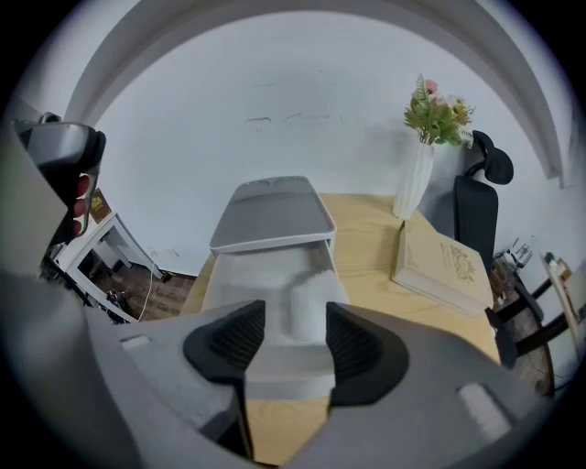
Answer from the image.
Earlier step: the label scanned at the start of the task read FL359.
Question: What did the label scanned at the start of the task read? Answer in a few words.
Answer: FL359

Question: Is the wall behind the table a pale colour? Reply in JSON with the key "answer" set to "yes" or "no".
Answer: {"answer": "yes"}

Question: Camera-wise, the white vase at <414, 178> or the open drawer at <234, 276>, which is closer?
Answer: the open drawer

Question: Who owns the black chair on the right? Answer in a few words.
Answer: Can't tell from the photo.

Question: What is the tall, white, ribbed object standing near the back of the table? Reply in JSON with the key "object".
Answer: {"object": "vase"}

